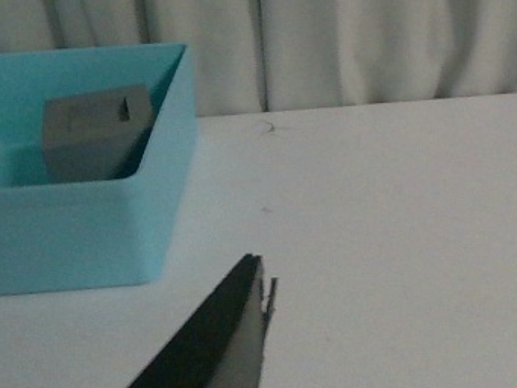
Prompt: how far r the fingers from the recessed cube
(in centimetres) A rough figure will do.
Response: around 45 centimeters

